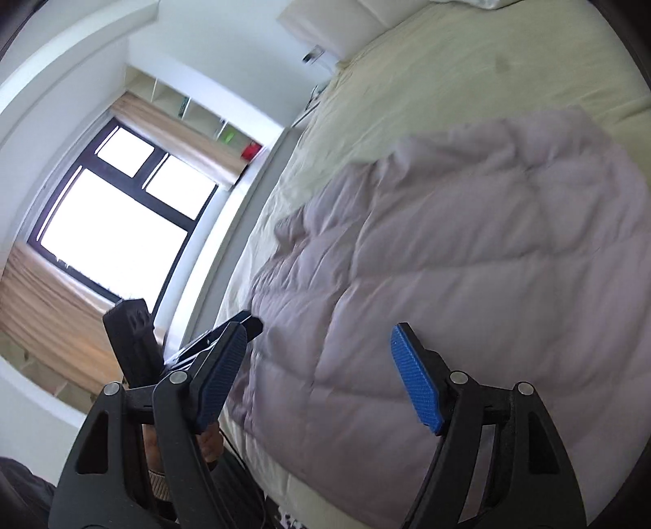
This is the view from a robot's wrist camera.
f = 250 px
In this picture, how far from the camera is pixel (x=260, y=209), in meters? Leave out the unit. 1.547
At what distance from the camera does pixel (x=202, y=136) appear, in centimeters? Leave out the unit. 194.4
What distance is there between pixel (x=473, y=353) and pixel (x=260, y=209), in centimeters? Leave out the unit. 156.3
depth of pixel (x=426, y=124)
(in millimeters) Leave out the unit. 303
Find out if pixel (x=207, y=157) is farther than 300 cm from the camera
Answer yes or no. no
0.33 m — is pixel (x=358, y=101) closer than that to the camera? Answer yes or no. no
